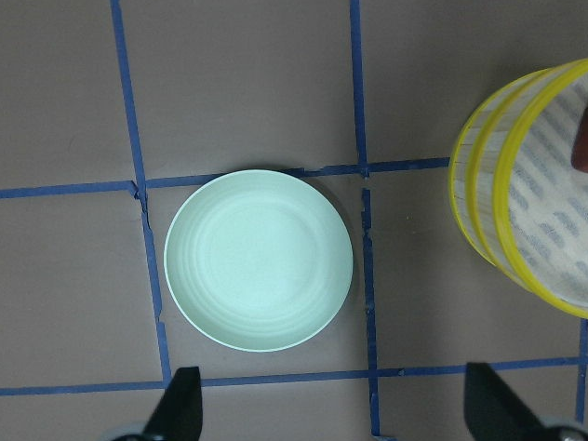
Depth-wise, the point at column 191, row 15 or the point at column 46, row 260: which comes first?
the point at column 191, row 15

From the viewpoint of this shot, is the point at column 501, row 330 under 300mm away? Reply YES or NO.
NO

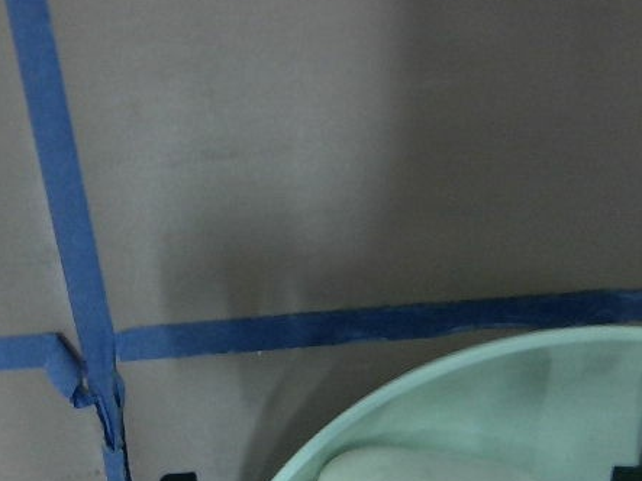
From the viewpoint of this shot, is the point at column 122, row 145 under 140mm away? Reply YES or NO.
NO

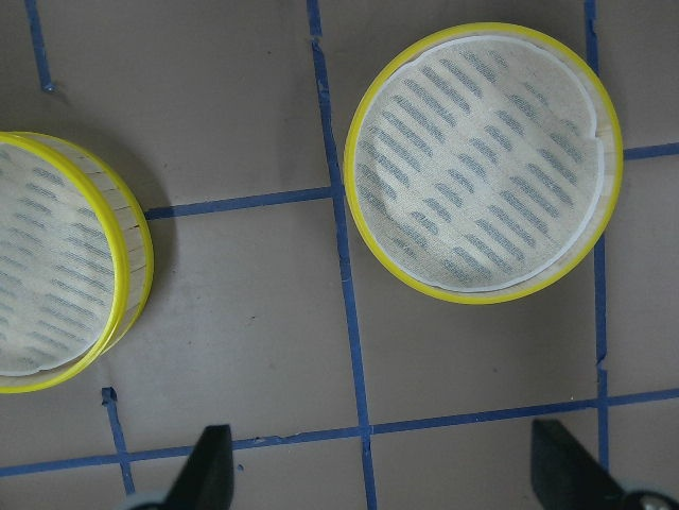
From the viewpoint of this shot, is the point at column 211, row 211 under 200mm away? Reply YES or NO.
NO

